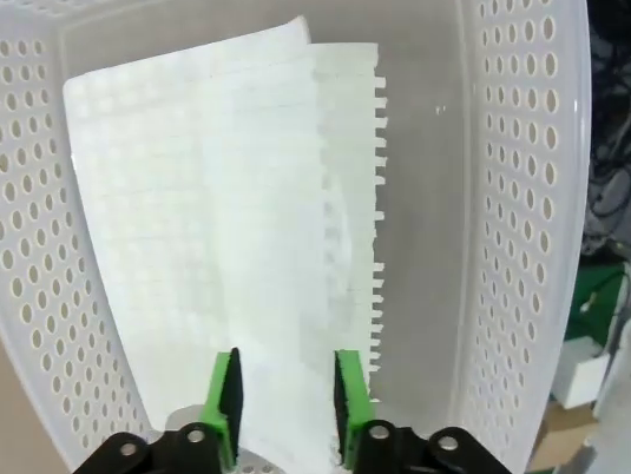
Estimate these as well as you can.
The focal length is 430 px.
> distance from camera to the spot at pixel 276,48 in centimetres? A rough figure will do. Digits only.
16
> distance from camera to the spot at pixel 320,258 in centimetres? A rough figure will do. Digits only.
19
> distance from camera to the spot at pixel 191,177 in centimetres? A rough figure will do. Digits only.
18
